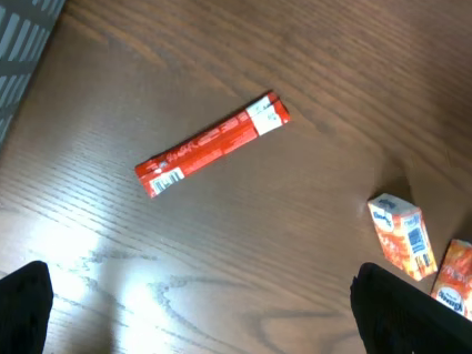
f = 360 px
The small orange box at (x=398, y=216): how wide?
5.0cm
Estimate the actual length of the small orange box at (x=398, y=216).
8.7cm
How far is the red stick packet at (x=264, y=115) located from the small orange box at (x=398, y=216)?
15.9cm
